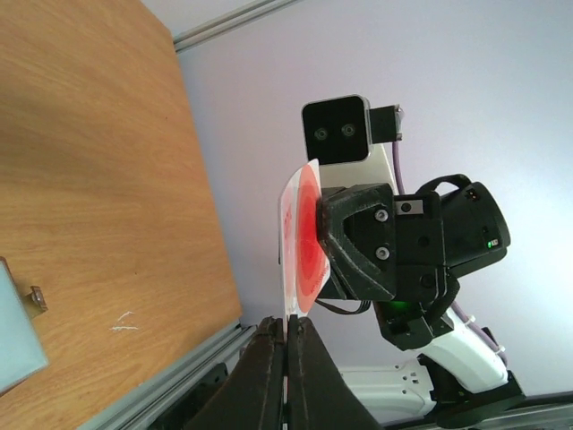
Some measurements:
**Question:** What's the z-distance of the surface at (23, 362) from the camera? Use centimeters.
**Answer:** Around 26.9 cm.

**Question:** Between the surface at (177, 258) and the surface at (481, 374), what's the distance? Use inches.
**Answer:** I get 18.0 in.

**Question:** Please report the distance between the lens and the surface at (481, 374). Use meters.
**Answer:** Estimated at 0.409 m.

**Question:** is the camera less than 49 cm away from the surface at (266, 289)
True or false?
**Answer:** False.

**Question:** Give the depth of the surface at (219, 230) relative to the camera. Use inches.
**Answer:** Around 30.5 in.

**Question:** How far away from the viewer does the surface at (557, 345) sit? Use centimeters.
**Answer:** Looks like 67.8 cm.

